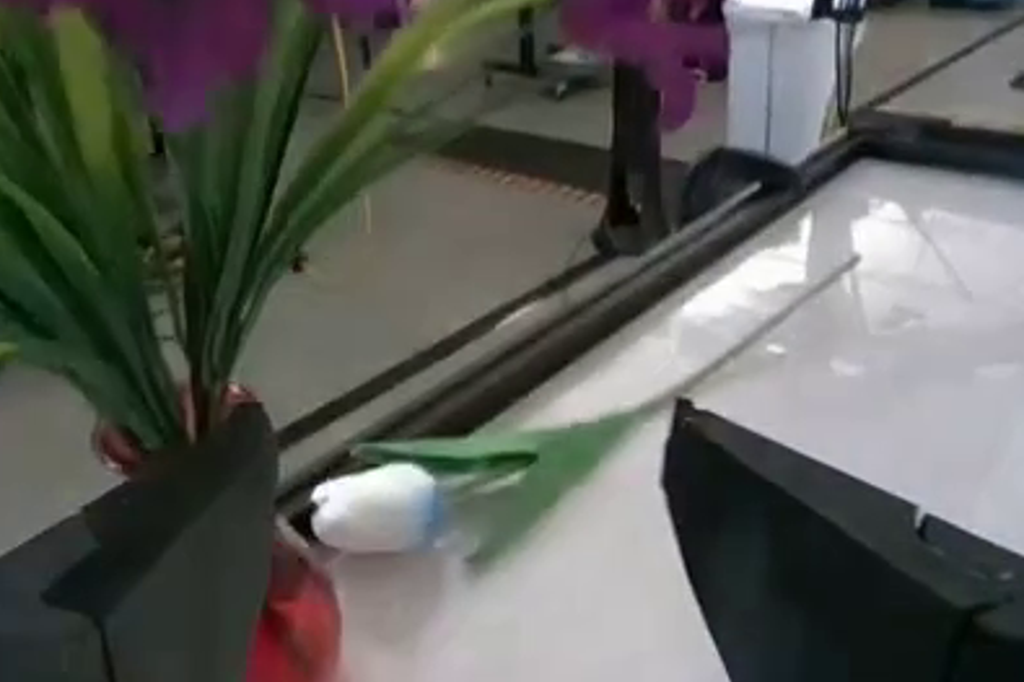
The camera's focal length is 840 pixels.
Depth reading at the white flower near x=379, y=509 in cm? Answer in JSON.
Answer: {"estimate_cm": 29.9}
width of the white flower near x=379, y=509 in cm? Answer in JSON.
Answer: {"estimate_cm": 3.0}
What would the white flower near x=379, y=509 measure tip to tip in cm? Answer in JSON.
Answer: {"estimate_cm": 4.8}
